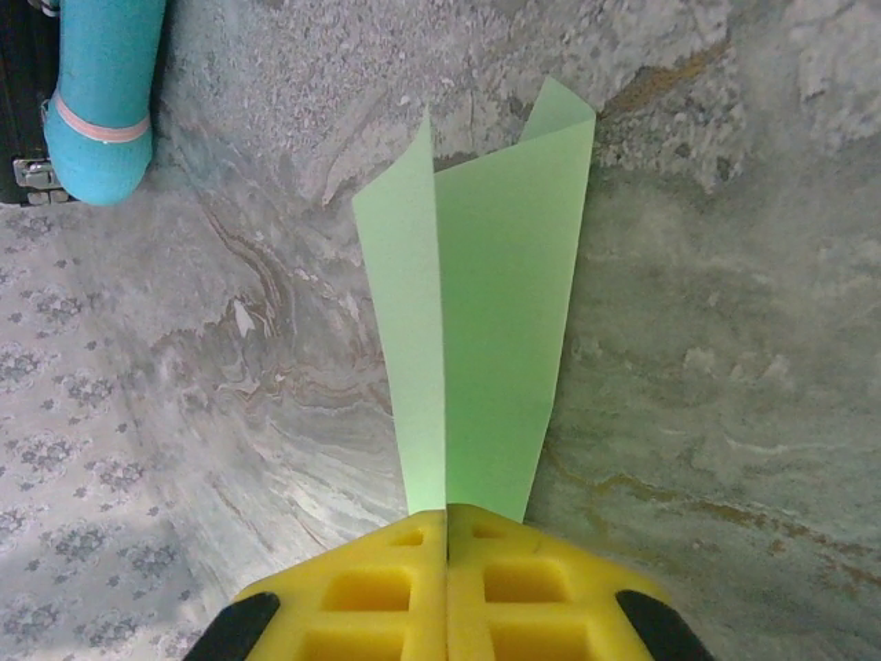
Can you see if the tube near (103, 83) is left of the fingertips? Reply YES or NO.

YES

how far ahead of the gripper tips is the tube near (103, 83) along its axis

174 millimeters

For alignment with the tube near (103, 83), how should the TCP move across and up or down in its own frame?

140 millimeters left; 71 millimeters up

